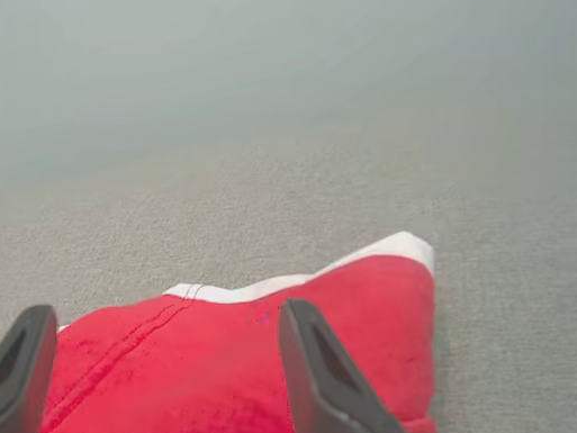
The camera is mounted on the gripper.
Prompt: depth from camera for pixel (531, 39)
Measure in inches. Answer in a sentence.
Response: Seen from the camera, pixel (531, 39) lies at a depth of 25.9 in.

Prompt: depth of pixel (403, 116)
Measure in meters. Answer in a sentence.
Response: Relative to the camera, pixel (403, 116) sits at a depth of 0.409 m.

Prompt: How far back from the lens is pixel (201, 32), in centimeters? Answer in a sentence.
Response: Pixel (201, 32) appears at a camera distance of 68.1 cm.

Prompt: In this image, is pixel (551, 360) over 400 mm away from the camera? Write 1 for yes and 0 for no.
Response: 0

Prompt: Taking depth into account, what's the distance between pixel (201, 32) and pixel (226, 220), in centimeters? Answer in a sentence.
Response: The vector from pixel (201, 32) to pixel (226, 220) has a length of 41.6 cm.

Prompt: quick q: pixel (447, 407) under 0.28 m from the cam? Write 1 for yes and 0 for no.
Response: 1

